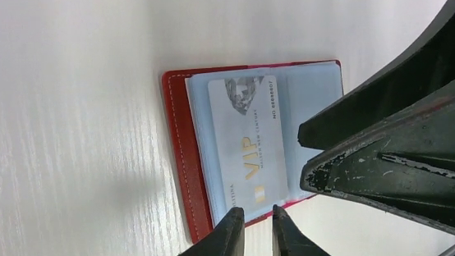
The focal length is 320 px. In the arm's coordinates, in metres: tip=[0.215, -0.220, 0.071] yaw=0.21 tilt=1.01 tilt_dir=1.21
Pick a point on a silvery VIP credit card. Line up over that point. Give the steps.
Silvery VIP credit card: at (245, 102)
Where the gripper would land: (199, 200)
Offset right in the picture ≈ 0.030 m
Offset up in the picture ≈ 0.060 m
Picture right, in the arm's axes = (cos(yaw), sin(yaw)) = (cos(0.21), sin(0.21)) = (0.978, 0.208)
Picture up, in the arm's axes = (-sin(yaw), cos(yaw)) = (-0.208, 0.978)
Move = offset right × picture right + offset up × picture up = 0.030 × (0.978, 0.208) + 0.060 × (-0.208, 0.978) = (0.017, 0.065) m
New position = tip + move = (0.215, -0.220) + (0.017, 0.065) = (0.232, -0.155) m
Distance to move = √(0.017² + 0.065²) = 0.067 m
Lined up before the move (within 0.02 m)? 0.067 ≥ 0.02, so no
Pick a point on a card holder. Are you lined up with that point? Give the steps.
Card holder: at (309, 86)
Where the gripper would land: (199, 200)
Offset right in the picture ≈ 0.091 m
Offset up in the picture ≈ 0.077 m
Picture right, in the arm's axes = (cos(yaw), sin(yaw)) = (cos(0.21), sin(0.21)) = (0.978, 0.208)
Picture up, in the arm's axes = (-sin(yaw), cos(yaw)) = (-0.208, 0.978)
Move = offset right × picture right + offset up × picture up = 0.091 × (0.978, 0.208) + 0.077 × (-0.208, 0.978) = (0.073, 0.094) m
New position = tip + move = (0.215, -0.220) + (0.073, 0.094) = (0.288, -0.126) m
Distance to move = √(0.073² + 0.094²) = 0.119 m
Lined up (within 0.02 m)? 0.119 ≥ 0.02, so no
